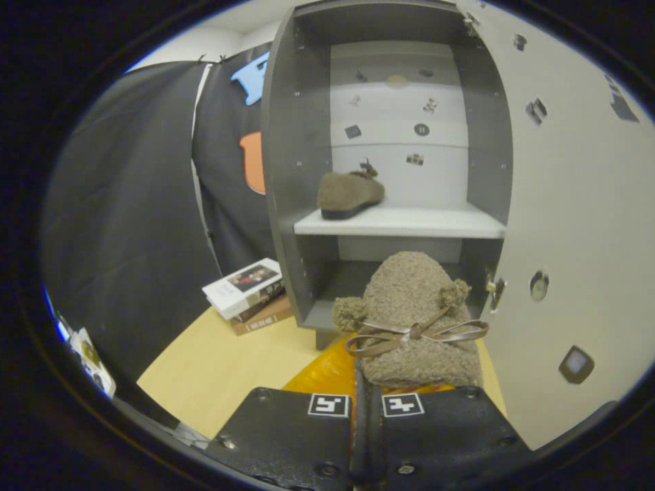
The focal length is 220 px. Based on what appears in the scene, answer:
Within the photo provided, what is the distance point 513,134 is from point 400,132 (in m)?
0.31

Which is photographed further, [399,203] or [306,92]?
[399,203]

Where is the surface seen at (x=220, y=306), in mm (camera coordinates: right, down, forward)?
(-289, 179, 510)

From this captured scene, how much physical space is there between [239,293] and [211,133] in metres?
0.84

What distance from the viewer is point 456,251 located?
53.7cm

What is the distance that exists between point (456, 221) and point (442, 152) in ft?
0.86

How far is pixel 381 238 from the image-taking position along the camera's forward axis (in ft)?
1.95

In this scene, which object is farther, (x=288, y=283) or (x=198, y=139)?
(x=198, y=139)

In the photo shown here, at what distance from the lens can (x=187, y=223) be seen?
879 mm

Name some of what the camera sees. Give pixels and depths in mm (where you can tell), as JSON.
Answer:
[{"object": "shoe cabinet", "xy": [283, 170], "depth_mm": 321}, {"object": "light wooden table", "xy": [221, 368], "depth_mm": 415}, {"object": "brown fuzzy shoe", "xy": [415, 307]}, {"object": "matching brown shoe", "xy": [347, 194], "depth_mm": 342}]

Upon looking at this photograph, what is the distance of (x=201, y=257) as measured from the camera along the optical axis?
3.128 feet

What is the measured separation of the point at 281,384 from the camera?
1.222 ft

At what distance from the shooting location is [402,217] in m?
0.35

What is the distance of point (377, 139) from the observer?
47.3cm

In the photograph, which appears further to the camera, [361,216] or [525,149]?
[361,216]

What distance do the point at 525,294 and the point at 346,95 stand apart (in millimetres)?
631

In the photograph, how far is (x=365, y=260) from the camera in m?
0.63

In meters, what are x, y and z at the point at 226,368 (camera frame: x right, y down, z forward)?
(-0.270, 0.341, 0.416)
